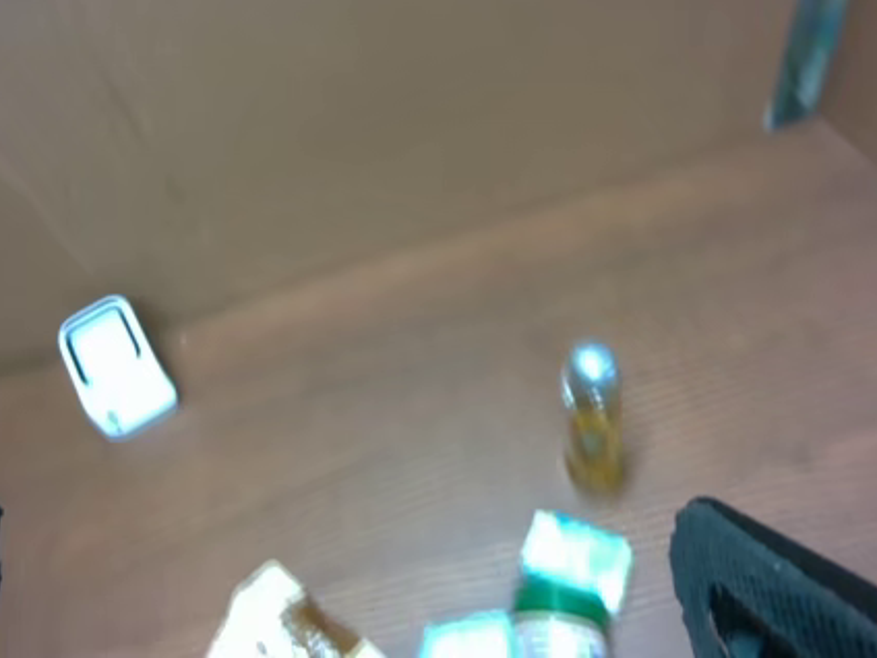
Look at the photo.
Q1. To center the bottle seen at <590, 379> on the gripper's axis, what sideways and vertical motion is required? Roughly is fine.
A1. 17 cm right, then 19 cm down.

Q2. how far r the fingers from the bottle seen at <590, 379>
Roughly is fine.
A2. Approximately 42 cm.

